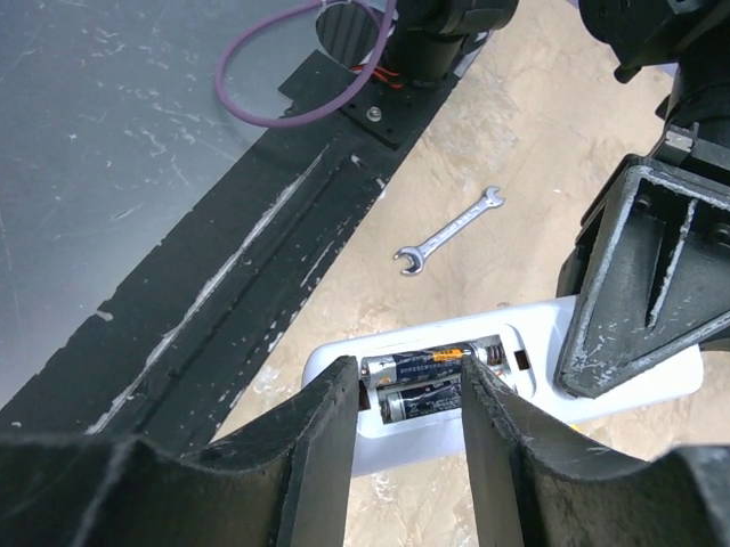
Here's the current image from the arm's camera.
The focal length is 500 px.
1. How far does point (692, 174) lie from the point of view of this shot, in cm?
16.3
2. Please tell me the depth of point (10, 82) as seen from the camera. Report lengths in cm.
39.3
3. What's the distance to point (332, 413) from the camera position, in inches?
3.9
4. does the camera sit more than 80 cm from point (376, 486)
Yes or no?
No.
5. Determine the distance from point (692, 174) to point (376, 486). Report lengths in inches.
10.8
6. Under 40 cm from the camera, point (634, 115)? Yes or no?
No.
